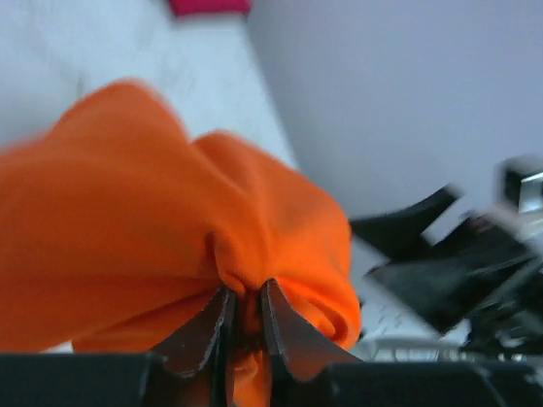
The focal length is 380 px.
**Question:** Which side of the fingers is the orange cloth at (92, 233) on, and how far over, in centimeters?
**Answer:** 5.7 cm to the left.

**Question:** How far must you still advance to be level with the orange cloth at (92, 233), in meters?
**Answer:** 0.009 m.

